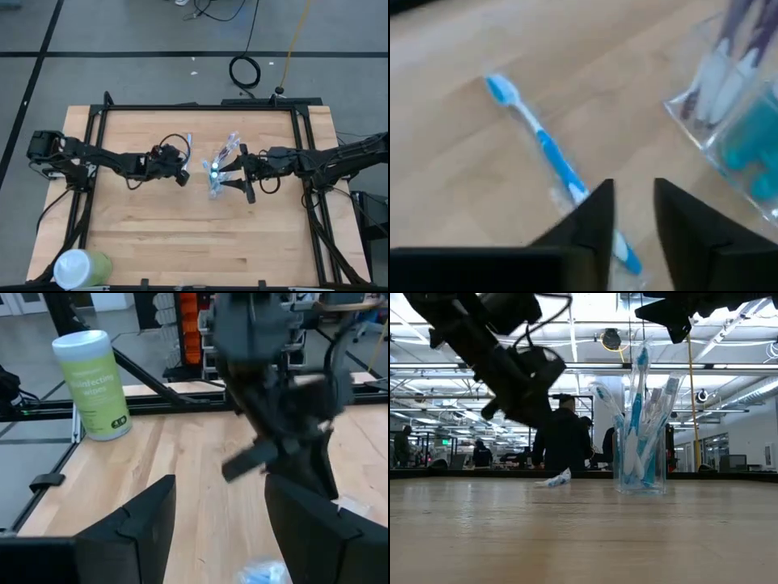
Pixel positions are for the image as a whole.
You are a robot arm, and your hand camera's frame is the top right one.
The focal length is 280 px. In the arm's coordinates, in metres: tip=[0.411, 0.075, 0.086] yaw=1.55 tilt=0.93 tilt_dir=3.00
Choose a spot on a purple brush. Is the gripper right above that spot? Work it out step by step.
Purple brush: pixel (734, 14)
Going straight down, the gripper lands at: (599, 242)
Gap right in the image ≈ 0.077 m
Gap up in the image ≈ 0.130 m
Image right, in the arm's axes = (cos(yaw), sin(yaw)) = (cos(1.55), sin(1.55)) = (0.021, 1.000)
Image up, in the arm's axes = (-sin(yaw), cos(yaw)) = (-1.000, 0.021)
Move = gap right * image right + gap up * image up = 0.077 * (0.021, 1.000) + 0.130 * (-1.000, 0.021) = (-0.128, 0.080) m
Target = tip + move = (0.411, 0.075) + (-0.128, 0.080) = (0.283, 0.155) m
Length of the move = sqrt((-0.128)^2 + 0.080^2) = 0.151 m
Lined up (within 0.02 m)? 0.151 >= 0.02, so no
